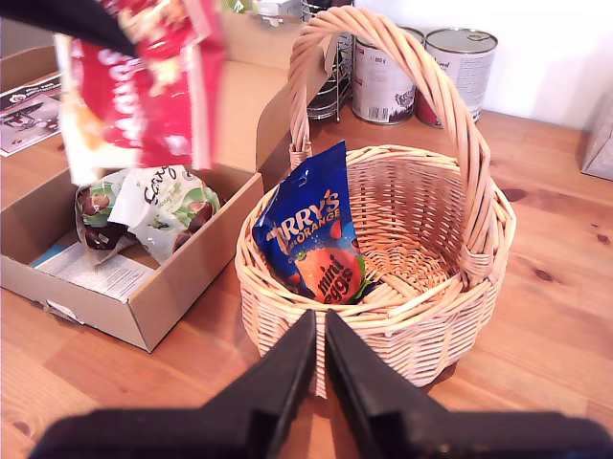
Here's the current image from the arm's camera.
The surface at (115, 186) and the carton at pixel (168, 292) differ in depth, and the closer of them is the carton at pixel (168, 292).
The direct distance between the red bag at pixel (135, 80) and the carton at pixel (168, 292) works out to 18.1 centimetres.
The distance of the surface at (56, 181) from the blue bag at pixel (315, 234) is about 29.8 centimetres.
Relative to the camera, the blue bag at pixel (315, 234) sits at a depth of 34.7 centimetres.
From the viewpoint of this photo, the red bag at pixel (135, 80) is 25.3 centimetres away.
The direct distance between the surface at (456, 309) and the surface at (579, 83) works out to 53.2 centimetres.
